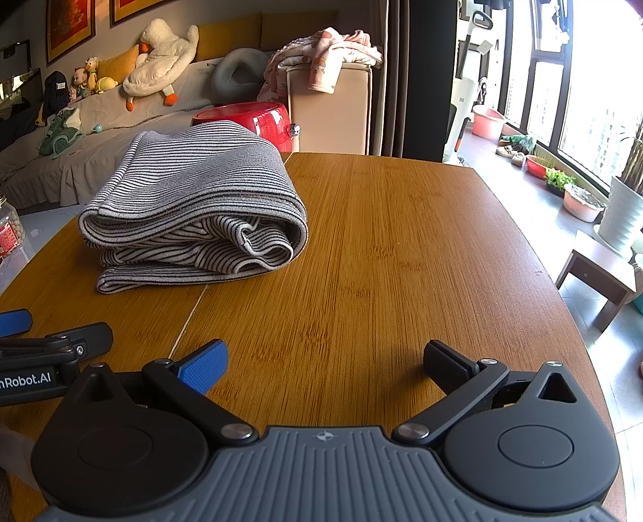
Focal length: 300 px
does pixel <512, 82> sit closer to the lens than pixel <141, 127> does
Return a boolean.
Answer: False
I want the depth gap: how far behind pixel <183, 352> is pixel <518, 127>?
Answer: 2450 mm.
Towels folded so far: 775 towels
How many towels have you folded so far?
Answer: 775 towels
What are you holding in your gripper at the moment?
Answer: Nothing, it's empty.
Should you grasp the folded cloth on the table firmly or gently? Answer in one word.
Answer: Gently
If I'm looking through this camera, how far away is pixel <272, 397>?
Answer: 134 mm.
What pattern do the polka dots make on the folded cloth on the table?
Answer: No polka dots; it's striped.
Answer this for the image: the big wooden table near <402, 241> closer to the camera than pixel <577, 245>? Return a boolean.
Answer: True
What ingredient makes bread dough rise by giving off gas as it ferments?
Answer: Yeast
